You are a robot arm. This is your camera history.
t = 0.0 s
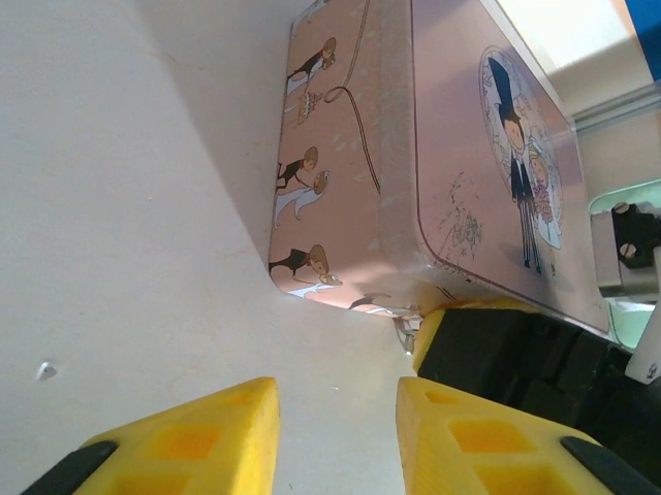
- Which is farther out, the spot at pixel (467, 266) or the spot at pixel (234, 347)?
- the spot at pixel (234, 347)
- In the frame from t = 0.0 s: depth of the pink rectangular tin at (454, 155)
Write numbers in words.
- one hundred sixty-five millimetres
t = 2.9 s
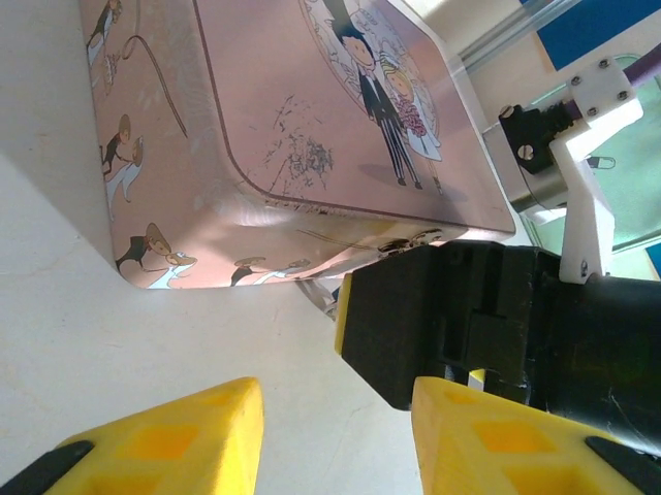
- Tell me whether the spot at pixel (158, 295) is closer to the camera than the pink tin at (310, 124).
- no
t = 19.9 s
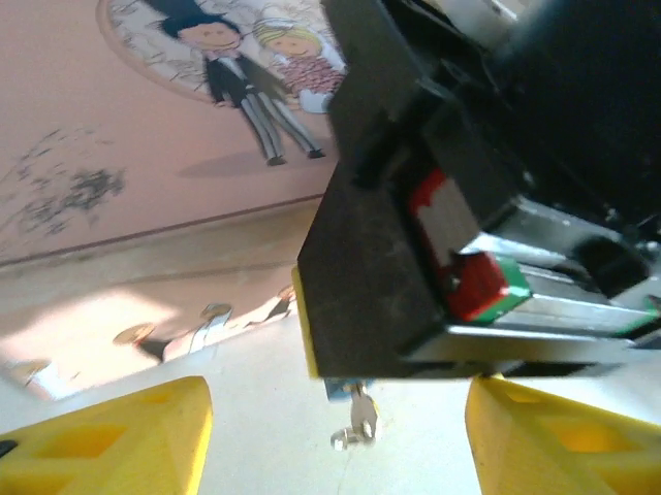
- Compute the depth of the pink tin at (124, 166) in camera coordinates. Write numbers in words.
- one hundred sixteen millimetres
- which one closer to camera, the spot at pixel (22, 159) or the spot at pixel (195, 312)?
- the spot at pixel (22, 159)
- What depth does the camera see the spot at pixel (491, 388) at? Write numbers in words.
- eighty-two millimetres
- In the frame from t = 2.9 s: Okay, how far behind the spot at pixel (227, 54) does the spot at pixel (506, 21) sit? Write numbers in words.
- six hundred fifty-three millimetres
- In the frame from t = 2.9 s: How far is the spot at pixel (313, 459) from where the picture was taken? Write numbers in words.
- one hundred ninety-four millimetres
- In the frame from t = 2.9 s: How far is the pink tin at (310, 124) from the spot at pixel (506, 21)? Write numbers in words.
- eight hundred twenty-five millimetres
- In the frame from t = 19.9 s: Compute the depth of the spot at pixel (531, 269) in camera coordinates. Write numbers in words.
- fifty-three millimetres
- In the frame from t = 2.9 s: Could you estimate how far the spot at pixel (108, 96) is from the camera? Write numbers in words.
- one hundred sixty-eight millimetres
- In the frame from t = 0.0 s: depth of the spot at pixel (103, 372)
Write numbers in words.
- one hundred thirty-eight millimetres
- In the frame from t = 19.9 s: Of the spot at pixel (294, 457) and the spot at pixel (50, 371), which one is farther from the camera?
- the spot at pixel (294, 457)
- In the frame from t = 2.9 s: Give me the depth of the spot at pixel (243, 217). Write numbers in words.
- one hundred seventeen millimetres
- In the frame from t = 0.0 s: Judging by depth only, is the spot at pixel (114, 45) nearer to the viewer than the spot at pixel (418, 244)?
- no
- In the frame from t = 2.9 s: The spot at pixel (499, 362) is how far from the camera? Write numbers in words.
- one hundred twenty-five millimetres
